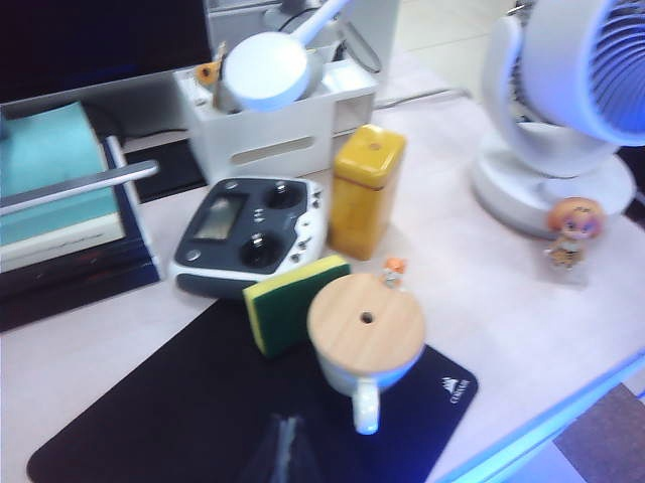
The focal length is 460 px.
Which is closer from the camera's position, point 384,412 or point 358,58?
point 384,412

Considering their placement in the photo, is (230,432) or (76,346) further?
(76,346)

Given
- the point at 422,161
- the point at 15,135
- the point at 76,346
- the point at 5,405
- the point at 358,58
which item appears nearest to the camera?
the point at 5,405

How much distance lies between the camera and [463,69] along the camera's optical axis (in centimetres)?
271.0

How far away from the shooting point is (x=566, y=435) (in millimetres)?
1164

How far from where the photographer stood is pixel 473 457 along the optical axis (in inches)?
16.25

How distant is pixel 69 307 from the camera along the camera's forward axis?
48.6 cm

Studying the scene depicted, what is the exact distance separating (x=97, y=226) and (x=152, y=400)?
0.621ft

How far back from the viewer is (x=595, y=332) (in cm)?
50.7

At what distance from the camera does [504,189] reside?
0.588 meters

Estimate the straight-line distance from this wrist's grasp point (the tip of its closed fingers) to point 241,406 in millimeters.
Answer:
358

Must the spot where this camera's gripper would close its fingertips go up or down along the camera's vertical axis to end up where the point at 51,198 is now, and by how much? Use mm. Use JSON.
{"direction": "up", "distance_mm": 82}

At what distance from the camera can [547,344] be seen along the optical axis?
49.4 centimetres

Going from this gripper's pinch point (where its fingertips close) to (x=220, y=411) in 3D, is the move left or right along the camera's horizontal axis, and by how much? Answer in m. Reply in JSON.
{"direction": "left", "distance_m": 0.093}

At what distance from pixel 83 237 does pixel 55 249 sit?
27mm

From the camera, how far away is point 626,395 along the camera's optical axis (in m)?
1.246

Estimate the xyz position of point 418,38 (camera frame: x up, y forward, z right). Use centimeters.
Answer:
(131.5, 295.8, 56.4)

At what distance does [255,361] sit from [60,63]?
340 mm

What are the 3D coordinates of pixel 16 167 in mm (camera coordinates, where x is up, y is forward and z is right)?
(80, 487, -334)

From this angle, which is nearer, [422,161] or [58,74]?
[58,74]

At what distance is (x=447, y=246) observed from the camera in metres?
0.584

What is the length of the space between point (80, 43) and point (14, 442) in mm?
364

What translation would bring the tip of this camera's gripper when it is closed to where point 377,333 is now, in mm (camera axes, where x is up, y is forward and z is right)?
(-40, 297, 49)

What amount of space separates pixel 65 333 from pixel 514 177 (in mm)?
556

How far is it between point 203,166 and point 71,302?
24.2cm

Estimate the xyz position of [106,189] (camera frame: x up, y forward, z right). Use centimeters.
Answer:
(5.5, 48.0, -23.5)

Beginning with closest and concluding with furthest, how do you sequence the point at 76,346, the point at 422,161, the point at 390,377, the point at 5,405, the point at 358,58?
the point at 390,377
the point at 5,405
the point at 76,346
the point at 422,161
the point at 358,58
